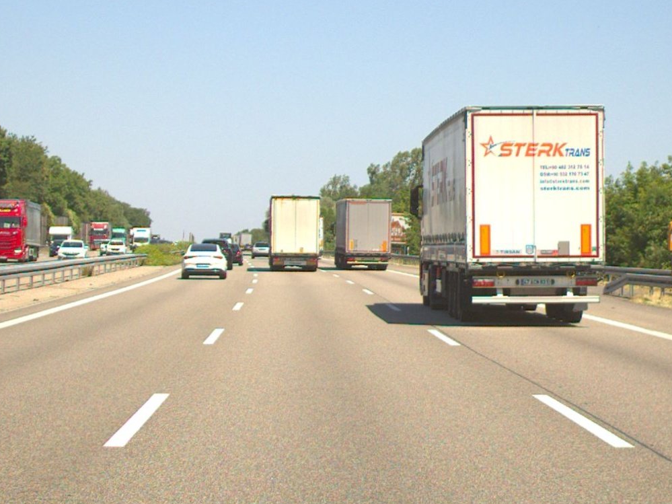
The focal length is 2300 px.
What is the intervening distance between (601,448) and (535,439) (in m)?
0.90

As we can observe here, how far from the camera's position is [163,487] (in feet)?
46.0

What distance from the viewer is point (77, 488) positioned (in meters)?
13.9

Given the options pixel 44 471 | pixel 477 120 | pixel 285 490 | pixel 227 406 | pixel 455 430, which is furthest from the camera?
pixel 477 120

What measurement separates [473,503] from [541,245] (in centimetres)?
2799

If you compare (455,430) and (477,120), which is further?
(477,120)

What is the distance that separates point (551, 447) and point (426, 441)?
1.00 metres

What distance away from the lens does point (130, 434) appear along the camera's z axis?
17.6m

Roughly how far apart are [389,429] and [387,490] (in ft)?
15.2

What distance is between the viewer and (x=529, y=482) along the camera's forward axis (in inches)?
569

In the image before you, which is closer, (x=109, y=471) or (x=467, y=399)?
(x=109, y=471)

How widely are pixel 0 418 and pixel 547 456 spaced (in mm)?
5234

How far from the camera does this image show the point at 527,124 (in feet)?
136

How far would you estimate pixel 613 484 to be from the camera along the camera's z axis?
14451 millimetres

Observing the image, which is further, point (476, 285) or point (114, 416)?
point (476, 285)

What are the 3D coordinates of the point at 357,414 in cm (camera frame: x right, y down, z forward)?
(19, 139, 1985)

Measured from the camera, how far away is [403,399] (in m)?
21.9

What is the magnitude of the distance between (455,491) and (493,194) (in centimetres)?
2728

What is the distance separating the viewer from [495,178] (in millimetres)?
41016

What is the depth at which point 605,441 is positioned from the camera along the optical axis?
17613 millimetres

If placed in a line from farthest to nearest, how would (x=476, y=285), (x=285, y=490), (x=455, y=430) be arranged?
1. (x=476, y=285)
2. (x=455, y=430)
3. (x=285, y=490)

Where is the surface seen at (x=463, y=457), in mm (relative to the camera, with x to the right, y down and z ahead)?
(895, 1430, 16105)

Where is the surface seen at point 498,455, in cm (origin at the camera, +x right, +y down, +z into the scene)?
(116, 144, 1642)
